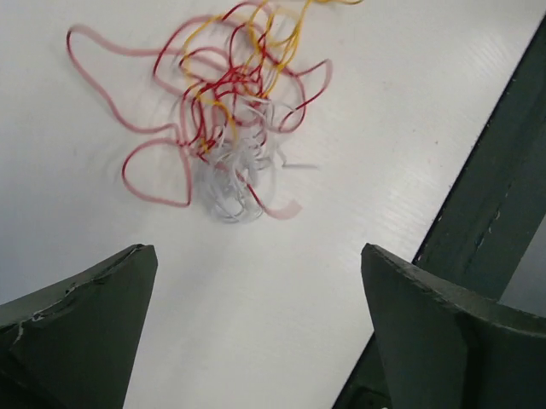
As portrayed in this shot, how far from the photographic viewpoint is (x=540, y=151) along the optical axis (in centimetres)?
39.6

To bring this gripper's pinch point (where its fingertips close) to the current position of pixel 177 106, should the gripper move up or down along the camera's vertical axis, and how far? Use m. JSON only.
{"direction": "up", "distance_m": 0.090}

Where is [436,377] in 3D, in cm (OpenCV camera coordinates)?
(3.8, 4.1, 8.7)

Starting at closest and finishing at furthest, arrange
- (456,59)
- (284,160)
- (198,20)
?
(198,20) < (284,160) < (456,59)

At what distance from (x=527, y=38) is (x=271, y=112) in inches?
10.86

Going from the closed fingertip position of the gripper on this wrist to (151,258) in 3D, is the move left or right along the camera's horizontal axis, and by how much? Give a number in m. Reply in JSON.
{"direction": "left", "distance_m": 0.042}

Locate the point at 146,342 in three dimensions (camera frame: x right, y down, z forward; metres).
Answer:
(-0.099, 0.108, 0.284)

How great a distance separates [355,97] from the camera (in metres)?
0.312

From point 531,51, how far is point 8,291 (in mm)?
502

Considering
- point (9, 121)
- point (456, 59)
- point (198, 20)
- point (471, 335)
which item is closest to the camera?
point (471, 335)

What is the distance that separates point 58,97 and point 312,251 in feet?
0.734

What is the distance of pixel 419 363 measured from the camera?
0.096 metres

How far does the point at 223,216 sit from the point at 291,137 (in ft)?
0.272

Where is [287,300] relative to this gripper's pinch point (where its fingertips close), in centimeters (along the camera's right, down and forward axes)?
(1.8, 6.3, 17.1)

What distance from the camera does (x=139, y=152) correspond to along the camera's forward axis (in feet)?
0.858

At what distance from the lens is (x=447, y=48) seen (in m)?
0.336

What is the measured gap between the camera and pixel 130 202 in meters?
0.265

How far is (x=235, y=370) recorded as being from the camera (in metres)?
0.313

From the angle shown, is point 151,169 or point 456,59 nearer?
point 151,169

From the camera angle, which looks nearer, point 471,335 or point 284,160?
point 471,335

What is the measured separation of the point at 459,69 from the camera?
344mm

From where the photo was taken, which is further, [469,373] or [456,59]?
[456,59]

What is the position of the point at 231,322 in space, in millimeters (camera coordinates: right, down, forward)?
(-35, 98, 305)

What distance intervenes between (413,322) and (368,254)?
4.4 cm

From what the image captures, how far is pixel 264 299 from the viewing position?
31.2cm

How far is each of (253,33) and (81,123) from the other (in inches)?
5.51

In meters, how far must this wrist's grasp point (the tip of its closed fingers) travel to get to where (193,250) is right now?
0.148
